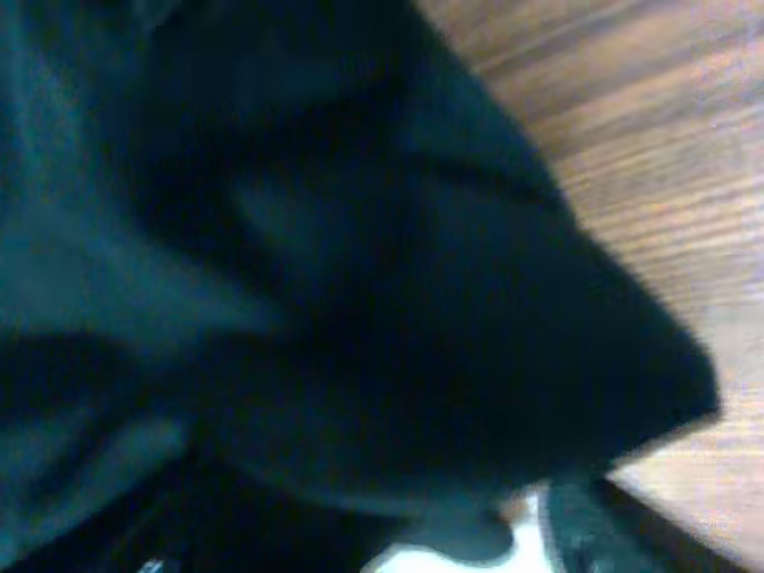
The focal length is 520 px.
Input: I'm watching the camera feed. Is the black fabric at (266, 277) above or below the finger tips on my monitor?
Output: Above
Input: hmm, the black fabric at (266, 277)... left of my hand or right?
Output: Left
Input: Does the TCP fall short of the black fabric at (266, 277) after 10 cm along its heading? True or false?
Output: False
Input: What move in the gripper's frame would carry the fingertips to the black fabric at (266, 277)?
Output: 2.7 cm to the left / 2.2 cm up / 4.1 cm forward
